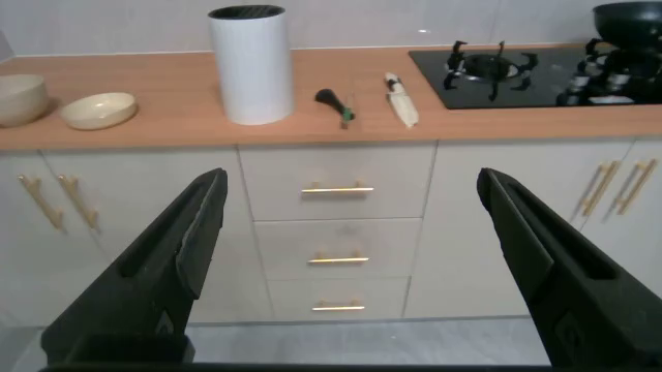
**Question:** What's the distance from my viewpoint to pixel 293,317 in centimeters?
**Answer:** 99.1 cm

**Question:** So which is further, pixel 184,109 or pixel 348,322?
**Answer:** pixel 348,322

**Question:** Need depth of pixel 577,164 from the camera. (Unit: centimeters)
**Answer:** 68.2 cm

